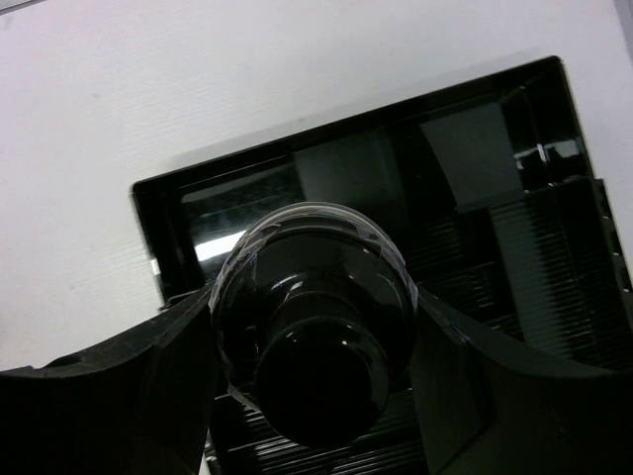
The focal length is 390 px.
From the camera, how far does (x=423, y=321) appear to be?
0.361 feet

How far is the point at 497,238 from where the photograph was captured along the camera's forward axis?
0.32 meters

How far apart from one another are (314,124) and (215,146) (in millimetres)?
86

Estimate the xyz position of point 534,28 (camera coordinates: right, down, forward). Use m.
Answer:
(0.185, -0.174, 0.322)

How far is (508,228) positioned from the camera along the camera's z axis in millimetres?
317

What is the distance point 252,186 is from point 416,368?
23.9cm

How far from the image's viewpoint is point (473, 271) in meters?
0.32

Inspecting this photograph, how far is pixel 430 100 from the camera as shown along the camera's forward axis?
0.29m

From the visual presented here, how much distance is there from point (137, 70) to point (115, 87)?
2.4 centimetres

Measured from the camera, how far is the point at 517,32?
1.057 feet

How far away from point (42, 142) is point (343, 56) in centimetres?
27.1

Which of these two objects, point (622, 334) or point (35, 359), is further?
point (35, 359)

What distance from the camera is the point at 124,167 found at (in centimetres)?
33.3

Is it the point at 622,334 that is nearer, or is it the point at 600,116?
the point at 622,334

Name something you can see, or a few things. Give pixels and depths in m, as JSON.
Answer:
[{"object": "black-capped jar", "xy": [312, 327], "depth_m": 0.078}, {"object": "tray", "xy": [554, 198], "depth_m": 0.311}]

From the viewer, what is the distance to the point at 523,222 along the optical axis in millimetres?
316

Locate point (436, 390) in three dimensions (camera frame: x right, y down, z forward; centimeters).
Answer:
(3.2, 4.0, 10.0)

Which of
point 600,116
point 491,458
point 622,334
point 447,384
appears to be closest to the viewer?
point 491,458
